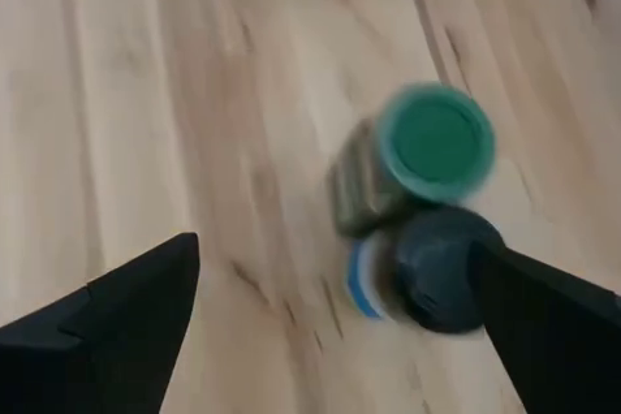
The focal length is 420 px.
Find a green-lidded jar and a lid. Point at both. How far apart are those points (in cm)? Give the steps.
Green-lidded jar: at (414, 162), depth ≈ 14.8 cm
Lid: at (434, 126), depth ≈ 15.2 cm
Difference across the image ≈ 1.5 cm
Depth difference = 15.2 - 14.8 = 0.4 cm
Total distance = √(difference across the image² + depth difference²) = √(1.5² + 0.4²) = 1.6 cm
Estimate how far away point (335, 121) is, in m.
0.27
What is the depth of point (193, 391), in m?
0.22
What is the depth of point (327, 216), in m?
0.25
